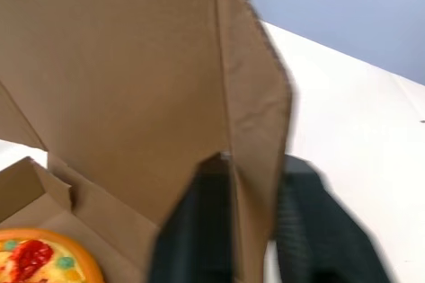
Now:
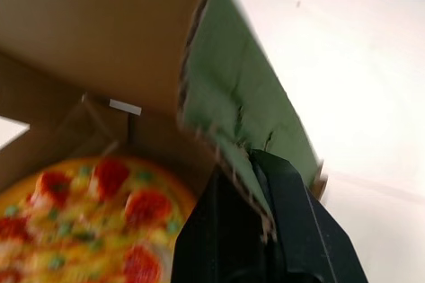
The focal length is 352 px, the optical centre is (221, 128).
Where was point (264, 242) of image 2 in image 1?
on the gripper
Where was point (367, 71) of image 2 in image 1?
out of view
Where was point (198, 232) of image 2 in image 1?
on the gripper
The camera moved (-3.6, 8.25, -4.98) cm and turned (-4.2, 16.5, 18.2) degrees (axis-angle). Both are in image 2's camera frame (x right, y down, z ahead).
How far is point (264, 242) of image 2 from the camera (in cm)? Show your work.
In image 1: it moves with the camera, so can't triangulate
Depth ≈ 6.4 cm
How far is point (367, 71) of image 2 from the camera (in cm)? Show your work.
In image 1: out of view, so can't triangulate
Depth ≈ 38.8 cm
